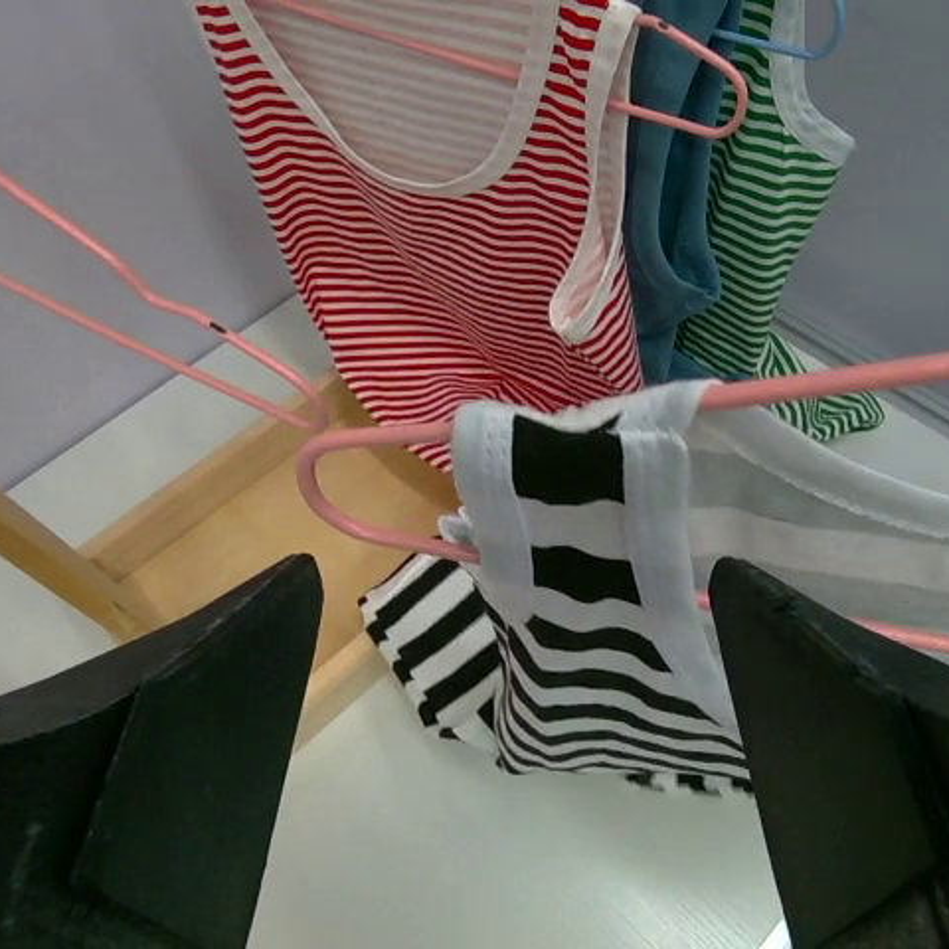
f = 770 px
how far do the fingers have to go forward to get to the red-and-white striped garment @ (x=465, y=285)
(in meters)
0.360 m ahead.
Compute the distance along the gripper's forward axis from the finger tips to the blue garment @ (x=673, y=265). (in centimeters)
33.1 cm forward.
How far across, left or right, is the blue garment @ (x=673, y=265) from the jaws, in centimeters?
Best guess: 8.7 cm to the right.
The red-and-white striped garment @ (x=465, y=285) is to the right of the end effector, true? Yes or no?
no
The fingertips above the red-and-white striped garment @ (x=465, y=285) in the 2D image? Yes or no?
No.
